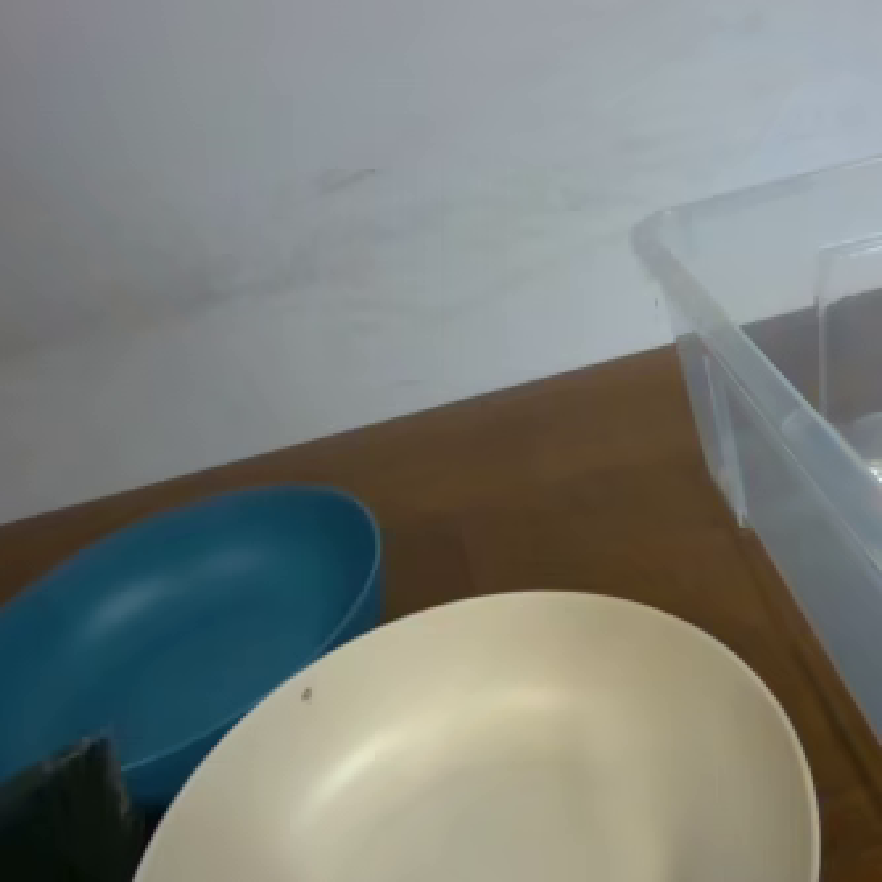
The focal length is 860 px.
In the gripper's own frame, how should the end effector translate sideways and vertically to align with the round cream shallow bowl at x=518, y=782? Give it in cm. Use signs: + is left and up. [1.0, -16.6]
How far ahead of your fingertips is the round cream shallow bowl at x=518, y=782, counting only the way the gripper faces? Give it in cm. 16.1
